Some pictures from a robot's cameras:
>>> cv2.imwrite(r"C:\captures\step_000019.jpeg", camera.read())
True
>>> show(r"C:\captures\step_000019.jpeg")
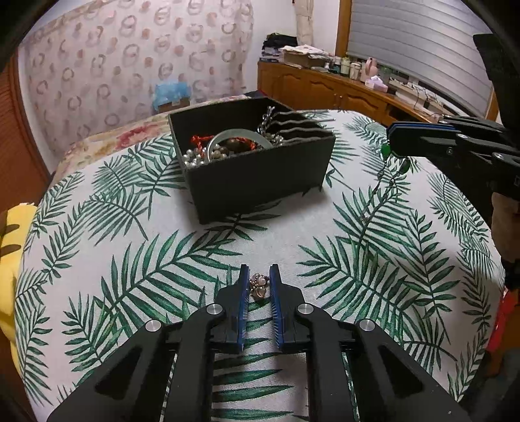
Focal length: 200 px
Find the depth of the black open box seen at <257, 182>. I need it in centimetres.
15.1 centimeters
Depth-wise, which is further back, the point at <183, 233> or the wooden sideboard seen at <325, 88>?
The wooden sideboard seen at <325, 88>
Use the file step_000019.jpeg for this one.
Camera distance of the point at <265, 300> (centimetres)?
12.3 centimeters
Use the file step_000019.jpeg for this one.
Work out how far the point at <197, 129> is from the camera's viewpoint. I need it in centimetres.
20.9 centimeters
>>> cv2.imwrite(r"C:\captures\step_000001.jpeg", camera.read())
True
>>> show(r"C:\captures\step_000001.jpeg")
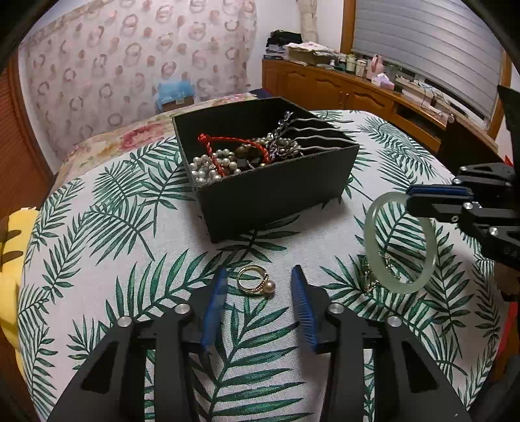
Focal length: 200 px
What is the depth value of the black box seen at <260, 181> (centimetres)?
11.8 centimeters
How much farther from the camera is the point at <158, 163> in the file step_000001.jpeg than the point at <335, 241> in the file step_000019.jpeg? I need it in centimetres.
5.6 centimeters
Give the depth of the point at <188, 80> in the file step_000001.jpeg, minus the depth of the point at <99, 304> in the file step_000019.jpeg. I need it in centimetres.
139.9 centimeters
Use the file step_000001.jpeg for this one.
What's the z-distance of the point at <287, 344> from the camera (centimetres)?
10.2 centimeters
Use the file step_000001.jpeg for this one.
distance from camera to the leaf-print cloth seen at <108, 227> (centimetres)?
15.2 centimeters
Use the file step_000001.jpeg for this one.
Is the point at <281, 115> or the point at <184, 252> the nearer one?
The point at <184, 252>
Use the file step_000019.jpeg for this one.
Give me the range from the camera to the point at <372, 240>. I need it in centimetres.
15.6 centimeters
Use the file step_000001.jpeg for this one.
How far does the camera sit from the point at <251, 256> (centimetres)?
14.0 centimeters
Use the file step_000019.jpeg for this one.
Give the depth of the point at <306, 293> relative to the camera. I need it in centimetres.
12.6 centimeters
